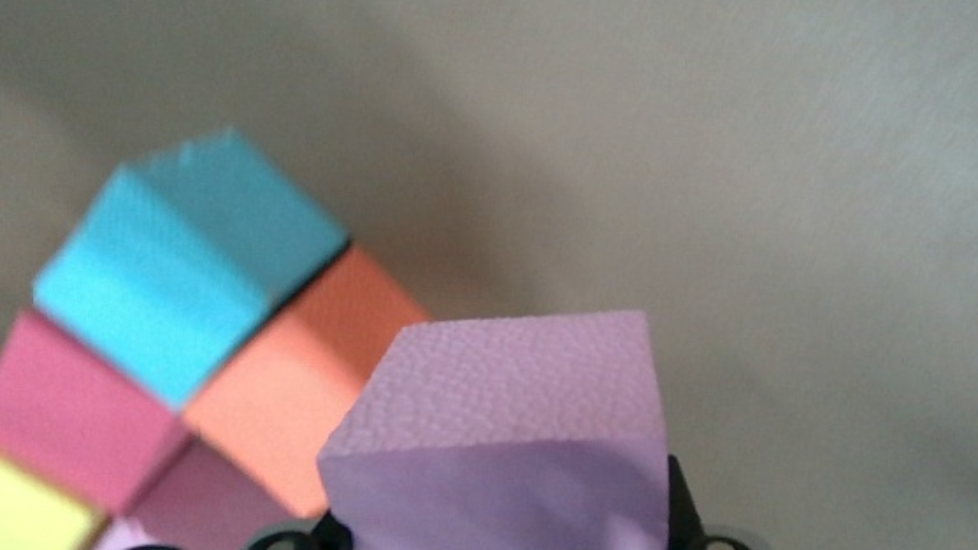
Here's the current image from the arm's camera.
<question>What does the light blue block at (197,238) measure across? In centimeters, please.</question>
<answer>6.1 centimeters</answer>
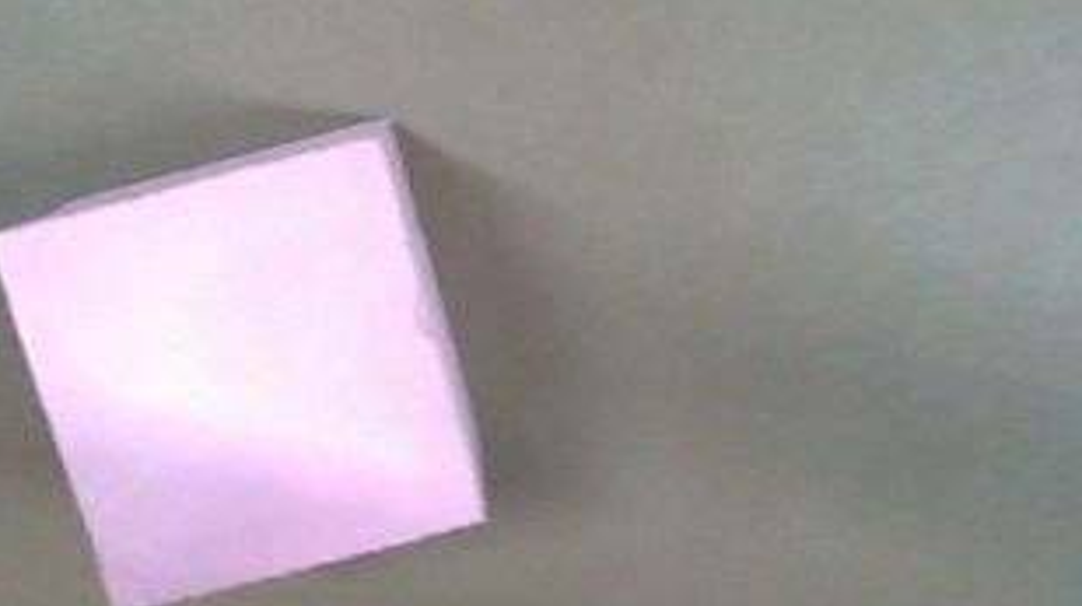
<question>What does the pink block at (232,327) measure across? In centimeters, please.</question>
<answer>6.1 centimeters</answer>
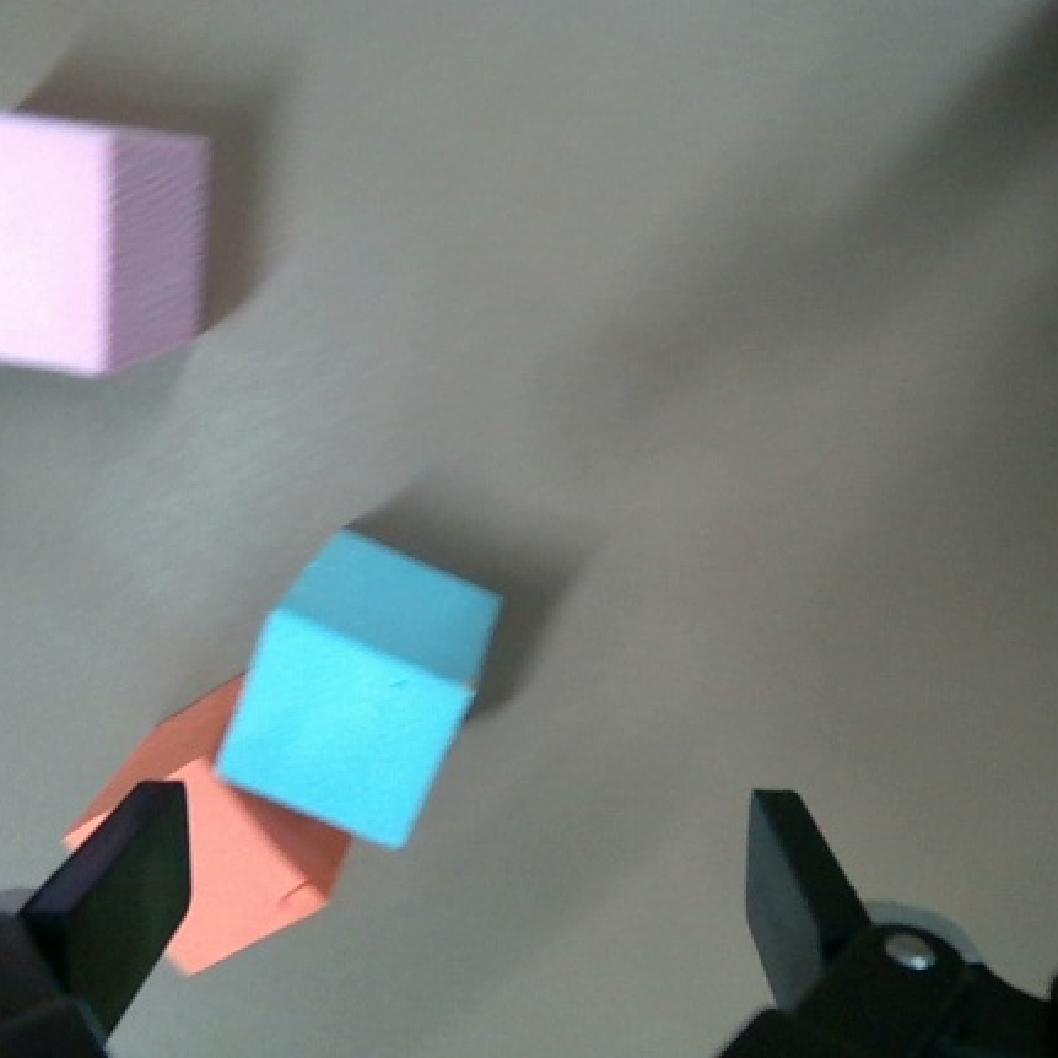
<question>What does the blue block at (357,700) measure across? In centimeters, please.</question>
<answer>6.0 centimeters</answer>
